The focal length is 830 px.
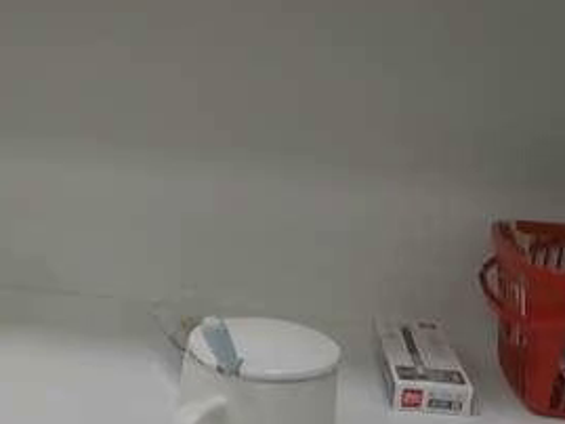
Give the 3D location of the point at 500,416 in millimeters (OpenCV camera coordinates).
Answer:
(162, 152, 613)

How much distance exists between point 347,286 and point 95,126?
10.86 inches

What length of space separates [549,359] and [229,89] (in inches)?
13.94

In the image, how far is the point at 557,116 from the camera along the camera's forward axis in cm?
73.7

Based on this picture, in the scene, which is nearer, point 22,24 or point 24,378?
point 24,378

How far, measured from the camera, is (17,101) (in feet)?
2.519

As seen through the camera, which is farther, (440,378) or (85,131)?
(85,131)

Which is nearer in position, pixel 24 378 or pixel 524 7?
pixel 24 378

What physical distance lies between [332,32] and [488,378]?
0.319 meters

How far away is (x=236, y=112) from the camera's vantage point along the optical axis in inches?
29.73

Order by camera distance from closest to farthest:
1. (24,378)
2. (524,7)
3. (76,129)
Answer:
(24,378), (524,7), (76,129)

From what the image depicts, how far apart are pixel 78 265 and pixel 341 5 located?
0.338 m

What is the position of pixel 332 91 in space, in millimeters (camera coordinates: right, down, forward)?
(42, -103, 746)

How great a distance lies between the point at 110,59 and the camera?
75.4 cm

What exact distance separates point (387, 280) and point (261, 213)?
0.132 m

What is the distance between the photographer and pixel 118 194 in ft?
2.553

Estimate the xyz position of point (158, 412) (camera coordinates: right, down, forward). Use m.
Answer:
(-0.087, 0.140, 0.563)

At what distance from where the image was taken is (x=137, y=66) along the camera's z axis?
29.65 inches

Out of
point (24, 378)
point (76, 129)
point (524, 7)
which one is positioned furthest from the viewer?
point (76, 129)

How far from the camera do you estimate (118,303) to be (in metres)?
0.781

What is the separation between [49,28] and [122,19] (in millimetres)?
68

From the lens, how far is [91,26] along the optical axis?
2.455ft

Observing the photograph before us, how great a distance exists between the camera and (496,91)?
73.6 centimetres
